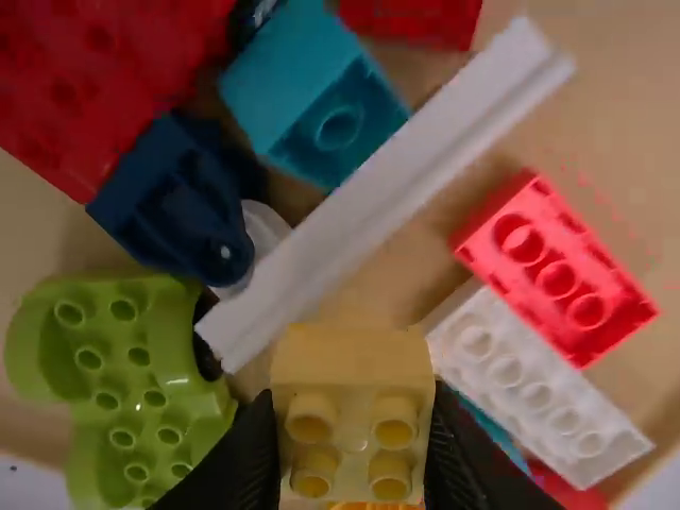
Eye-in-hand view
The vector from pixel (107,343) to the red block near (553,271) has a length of 138 mm.
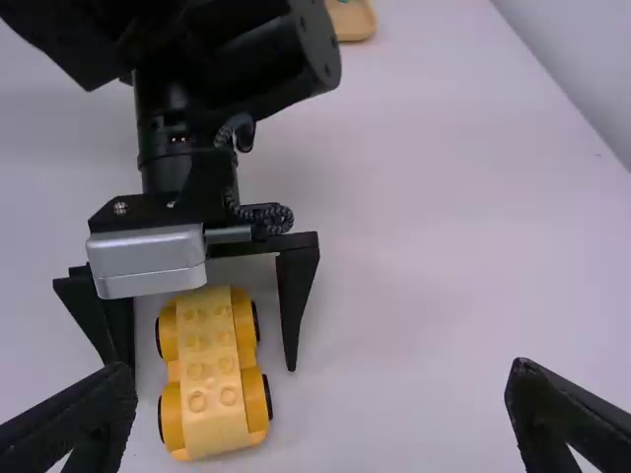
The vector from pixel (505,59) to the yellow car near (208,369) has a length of 489 mm.
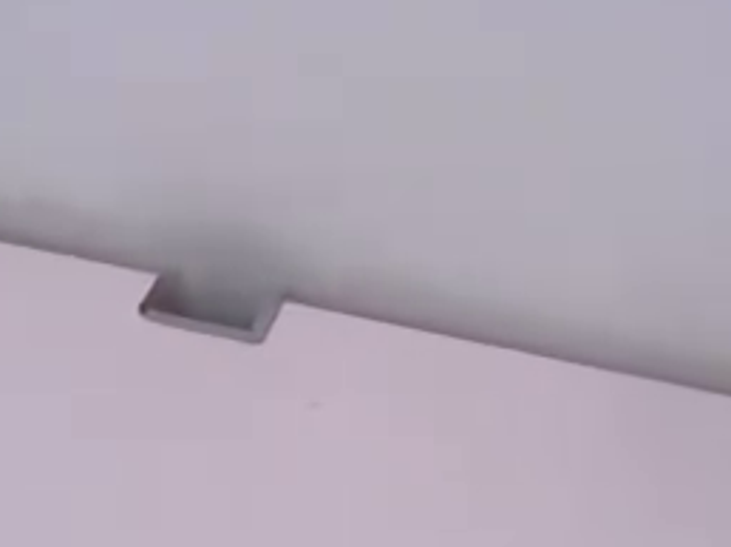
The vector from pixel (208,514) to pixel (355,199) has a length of 160 mm.
